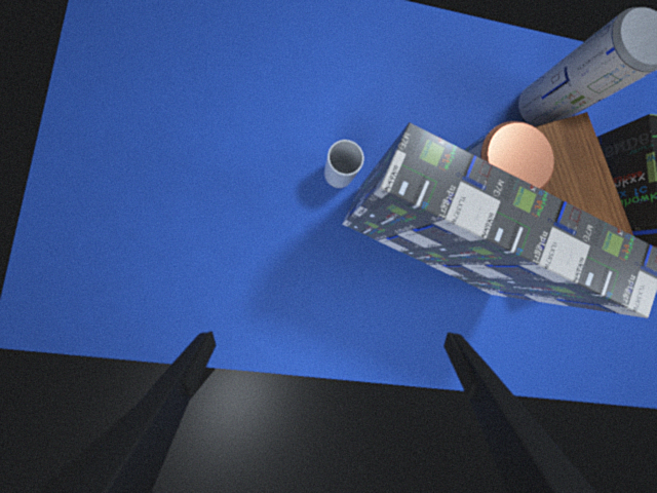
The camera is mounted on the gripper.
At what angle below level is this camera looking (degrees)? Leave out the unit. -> 83
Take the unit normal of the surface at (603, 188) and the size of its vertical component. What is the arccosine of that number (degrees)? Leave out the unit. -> 0
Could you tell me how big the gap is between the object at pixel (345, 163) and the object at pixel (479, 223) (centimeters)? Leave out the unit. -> 1
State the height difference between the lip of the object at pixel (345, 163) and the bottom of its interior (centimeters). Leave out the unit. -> 5
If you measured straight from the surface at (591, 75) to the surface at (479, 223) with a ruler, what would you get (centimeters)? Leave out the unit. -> 26
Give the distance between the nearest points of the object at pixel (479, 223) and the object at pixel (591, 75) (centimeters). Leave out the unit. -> 18
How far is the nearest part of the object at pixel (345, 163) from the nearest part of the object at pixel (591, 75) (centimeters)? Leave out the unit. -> 25
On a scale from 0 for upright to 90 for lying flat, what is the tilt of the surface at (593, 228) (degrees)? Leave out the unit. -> 90
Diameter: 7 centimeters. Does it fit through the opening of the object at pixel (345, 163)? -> Nope.
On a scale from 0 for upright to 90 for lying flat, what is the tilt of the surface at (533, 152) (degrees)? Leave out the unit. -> 90
